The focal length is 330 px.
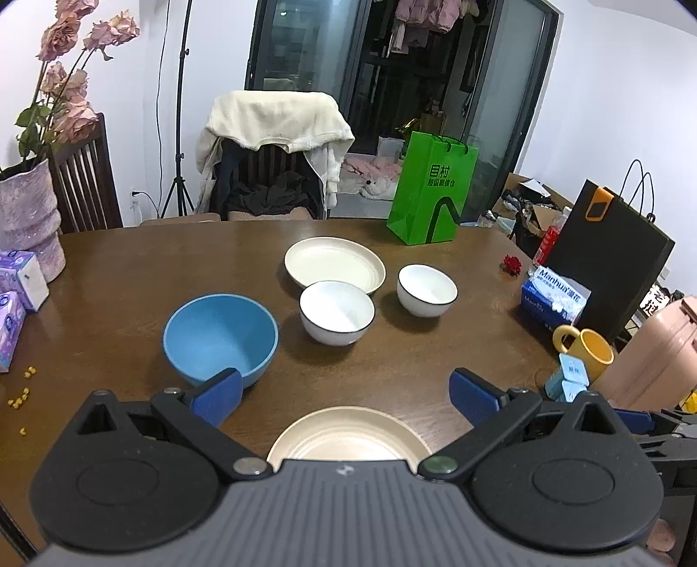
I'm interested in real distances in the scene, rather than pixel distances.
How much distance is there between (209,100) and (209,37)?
1.318ft

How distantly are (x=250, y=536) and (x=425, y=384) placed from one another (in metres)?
0.48

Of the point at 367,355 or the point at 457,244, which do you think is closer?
the point at 367,355

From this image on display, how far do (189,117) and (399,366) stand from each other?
5.944 feet

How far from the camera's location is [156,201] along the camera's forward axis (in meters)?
1.69

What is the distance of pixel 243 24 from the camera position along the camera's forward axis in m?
1.33

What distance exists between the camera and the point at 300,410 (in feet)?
1.38

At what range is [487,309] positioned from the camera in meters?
0.68

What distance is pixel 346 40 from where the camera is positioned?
65.96 inches

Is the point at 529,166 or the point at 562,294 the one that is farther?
the point at 529,166

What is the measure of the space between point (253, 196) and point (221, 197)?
0.490ft

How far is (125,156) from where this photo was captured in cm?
124.0

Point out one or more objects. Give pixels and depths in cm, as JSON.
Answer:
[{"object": "cream garment", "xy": [279, 117], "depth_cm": 126.7}]

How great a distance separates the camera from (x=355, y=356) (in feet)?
1.68

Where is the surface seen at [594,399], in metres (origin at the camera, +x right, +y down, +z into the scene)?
(0.078, 0.034, 0.076)

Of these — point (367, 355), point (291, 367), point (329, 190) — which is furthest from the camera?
point (329, 190)

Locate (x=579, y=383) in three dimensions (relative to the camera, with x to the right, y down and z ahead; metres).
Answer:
(0.404, 0.160, 0.445)

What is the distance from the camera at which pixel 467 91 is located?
3.29 m
